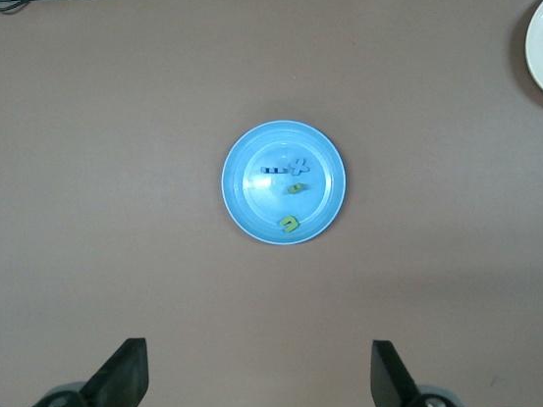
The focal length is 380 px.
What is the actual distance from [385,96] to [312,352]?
0.445 m

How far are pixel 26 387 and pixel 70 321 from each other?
0.501 ft

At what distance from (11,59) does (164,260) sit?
17.50 inches

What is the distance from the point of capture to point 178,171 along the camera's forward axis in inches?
25.87

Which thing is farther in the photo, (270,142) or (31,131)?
(31,131)

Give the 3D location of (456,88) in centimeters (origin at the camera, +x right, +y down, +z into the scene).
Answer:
(29.9, -18.6, 61.1)

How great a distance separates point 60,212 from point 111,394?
2.124 ft

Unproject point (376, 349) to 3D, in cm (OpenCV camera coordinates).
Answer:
(4.0, 5.5, 14.1)

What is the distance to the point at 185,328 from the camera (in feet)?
2.158

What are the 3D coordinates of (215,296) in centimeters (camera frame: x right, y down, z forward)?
(-9.6, 16.1, 65.2)

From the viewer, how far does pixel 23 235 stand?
68.5 centimetres

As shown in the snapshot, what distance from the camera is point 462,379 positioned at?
0.611 metres

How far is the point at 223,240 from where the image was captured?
0.650m

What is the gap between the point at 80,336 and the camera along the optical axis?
26.65 inches

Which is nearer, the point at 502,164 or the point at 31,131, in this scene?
the point at 502,164

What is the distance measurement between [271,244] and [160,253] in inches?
7.63

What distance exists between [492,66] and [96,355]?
833 millimetres

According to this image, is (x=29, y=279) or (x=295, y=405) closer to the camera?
(x=295, y=405)

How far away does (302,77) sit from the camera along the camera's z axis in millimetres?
635

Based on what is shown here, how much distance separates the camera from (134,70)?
0.664 m

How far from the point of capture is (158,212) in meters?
0.661
